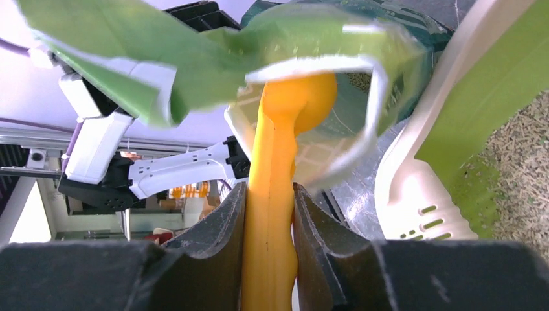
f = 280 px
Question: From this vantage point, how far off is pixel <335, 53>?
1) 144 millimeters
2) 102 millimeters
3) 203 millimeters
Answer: 1

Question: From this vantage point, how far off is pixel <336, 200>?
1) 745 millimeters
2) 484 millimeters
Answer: 2

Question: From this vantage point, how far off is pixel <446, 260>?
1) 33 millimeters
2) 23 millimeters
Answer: 1

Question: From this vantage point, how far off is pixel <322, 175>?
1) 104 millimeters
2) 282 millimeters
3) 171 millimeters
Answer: 3

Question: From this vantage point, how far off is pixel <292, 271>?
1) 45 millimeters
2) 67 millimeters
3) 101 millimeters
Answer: 3

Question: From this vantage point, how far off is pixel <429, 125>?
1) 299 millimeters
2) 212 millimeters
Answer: 2

